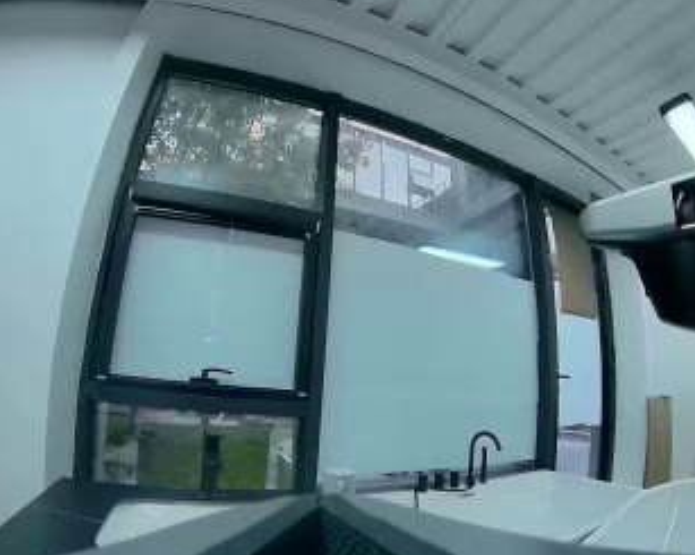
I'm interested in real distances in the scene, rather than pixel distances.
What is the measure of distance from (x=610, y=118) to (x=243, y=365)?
12.893 ft

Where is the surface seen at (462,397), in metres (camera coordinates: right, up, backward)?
(0.874, -0.882, -2.399)

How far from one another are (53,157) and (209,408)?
1488mm

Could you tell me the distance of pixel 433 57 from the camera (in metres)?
2.34

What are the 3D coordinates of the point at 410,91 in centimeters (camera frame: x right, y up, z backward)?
(49.7, 144.9, -253.8)

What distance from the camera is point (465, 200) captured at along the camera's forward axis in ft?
9.67

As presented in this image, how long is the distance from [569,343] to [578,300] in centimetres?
53.1

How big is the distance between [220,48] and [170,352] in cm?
204.6

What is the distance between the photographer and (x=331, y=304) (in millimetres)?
2127

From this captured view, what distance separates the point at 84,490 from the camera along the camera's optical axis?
0.85 metres

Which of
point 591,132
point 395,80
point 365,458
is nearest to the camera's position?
point 365,458

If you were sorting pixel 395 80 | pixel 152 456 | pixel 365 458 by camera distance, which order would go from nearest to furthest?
pixel 152 456, pixel 365 458, pixel 395 80

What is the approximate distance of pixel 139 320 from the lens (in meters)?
1.61

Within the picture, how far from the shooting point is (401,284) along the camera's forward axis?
2406mm

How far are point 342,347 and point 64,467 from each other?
5.415 feet

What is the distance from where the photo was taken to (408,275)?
8.046 ft

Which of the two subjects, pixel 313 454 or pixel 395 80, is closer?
pixel 313 454

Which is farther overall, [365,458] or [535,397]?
[535,397]

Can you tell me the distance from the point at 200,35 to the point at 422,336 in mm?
2578

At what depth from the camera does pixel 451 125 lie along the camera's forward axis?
286.0 centimetres

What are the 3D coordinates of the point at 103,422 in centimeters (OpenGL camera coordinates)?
(-126.7, -72.6, -142.3)

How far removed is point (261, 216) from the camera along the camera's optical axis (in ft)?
6.51

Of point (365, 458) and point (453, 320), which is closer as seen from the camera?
point (365, 458)
